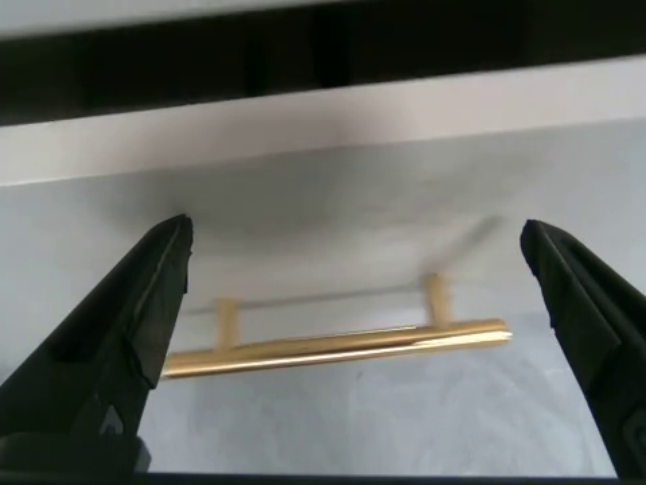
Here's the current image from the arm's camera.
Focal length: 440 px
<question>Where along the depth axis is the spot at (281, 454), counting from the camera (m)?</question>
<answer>about 0.582m</answer>
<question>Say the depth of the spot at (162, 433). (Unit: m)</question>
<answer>about 0.611m</answer>
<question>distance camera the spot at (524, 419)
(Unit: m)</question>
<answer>about 0.571m</answer>
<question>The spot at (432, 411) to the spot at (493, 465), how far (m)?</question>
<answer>about 0.095m</answer>
